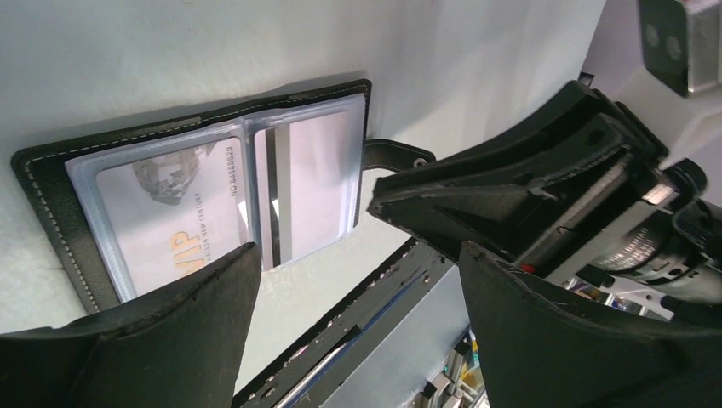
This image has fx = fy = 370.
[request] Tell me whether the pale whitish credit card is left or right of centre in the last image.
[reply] left
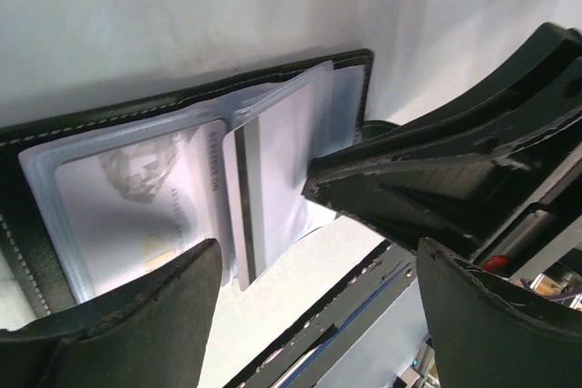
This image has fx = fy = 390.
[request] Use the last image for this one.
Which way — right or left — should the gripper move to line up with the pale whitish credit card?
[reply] left
